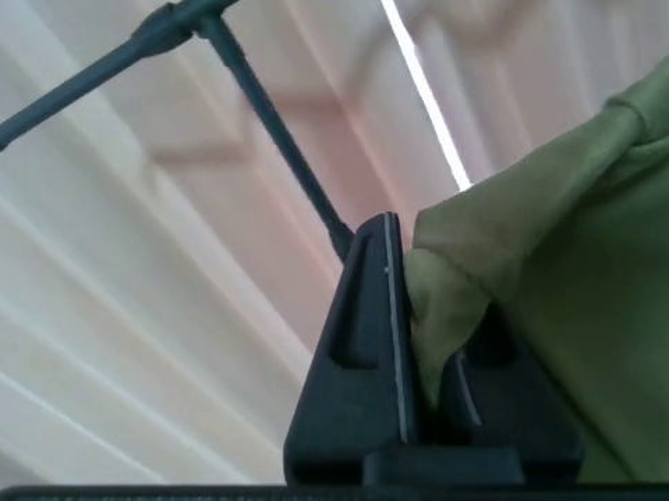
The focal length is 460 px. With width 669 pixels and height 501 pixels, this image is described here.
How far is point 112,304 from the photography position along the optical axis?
0.875 m

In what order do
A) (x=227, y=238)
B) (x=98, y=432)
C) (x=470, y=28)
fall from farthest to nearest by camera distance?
1. (x=98, y=432)
2. (x=227, y=238)
3. (x=470, y=28)

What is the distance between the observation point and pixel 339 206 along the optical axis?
2.405ft

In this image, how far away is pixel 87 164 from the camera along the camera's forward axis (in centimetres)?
71.2

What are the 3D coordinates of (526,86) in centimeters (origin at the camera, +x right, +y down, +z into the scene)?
(26.9, -23.0, 61.9)

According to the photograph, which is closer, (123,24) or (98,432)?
(123,24)

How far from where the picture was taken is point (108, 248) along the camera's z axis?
2.623ft

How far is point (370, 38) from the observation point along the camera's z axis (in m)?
0.576

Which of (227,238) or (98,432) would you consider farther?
(98,432)

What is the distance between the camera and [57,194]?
29.18 inches

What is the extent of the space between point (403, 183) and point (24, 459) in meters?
1.151

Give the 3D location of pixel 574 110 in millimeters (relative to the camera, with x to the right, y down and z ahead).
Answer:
(347, -203, 631)

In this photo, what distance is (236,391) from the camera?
1.021 m

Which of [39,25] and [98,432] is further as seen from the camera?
[98,432]

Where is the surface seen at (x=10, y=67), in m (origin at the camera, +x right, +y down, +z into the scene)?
(-0.421, -0.240, 0.630)

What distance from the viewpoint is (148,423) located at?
1.097 meters

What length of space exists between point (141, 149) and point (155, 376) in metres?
0.537

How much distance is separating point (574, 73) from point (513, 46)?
0.316 ft

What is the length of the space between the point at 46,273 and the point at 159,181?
31.3 cm

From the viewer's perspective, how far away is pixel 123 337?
3.038ft

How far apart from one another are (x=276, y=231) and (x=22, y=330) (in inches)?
21.59

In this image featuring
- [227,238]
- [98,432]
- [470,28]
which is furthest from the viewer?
[98,432]

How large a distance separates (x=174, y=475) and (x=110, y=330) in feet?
1.759
